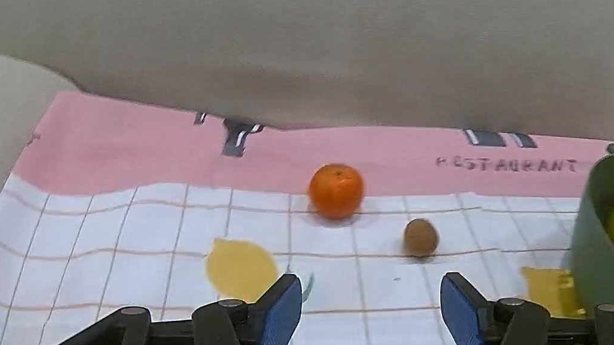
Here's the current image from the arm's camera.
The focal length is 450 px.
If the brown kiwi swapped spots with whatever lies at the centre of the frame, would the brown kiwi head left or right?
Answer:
Left.
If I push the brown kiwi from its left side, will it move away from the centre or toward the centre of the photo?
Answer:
Away from the centre.
